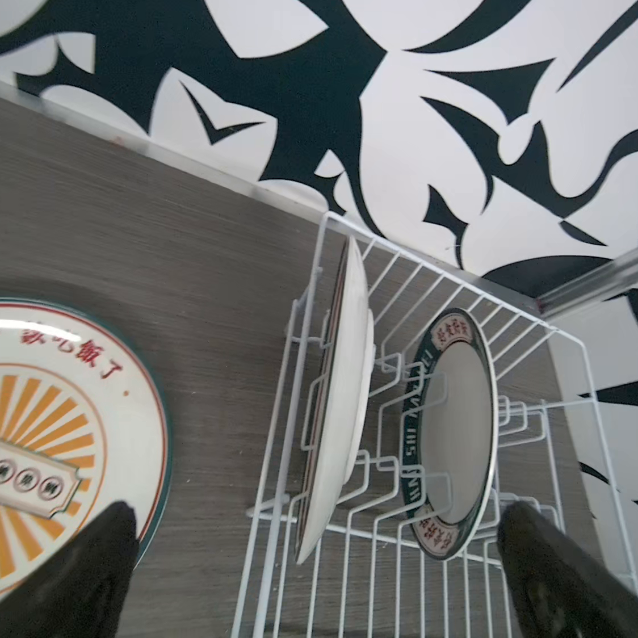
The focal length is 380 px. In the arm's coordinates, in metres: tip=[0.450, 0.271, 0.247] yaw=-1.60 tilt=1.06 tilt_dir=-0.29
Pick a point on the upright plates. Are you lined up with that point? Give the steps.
Upright plates: at (348, 399)
Where the gripper would land, going straight down: (194, 535)
Gap right in the image ≈ 0.035 m
Gap up in the image ≈ 0.050 m
Image right, in the arm's axes = (cos(yaw), sin(yaw)) = (cos(-1.60), sin(-1.60)) = (-0.029, -1.000)
Image up, in the arm's axes = (-sin(yaw), cos(yaw)) = (1.000, -0.029)
Move = gap right · image right + gap up · image up = 0.035 · (-0.029, -1.000) + 0.050 · (1.000, -0.029) = (0.049, -0.036) m
Goal = tip + move = (0.450, 0.271) + (0.049, -0.036) = (0.499, 0.235) m
Length of the move = √(0.049² + (-0.036)²) = 0.061 m
Lined up (within 0.02 m)? 0.061 ≥ 0.02, so no
